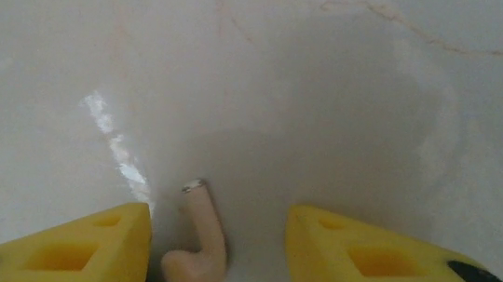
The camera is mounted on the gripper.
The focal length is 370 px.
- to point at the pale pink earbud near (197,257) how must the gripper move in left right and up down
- left: 0.6 cm, down: 1.0 cm
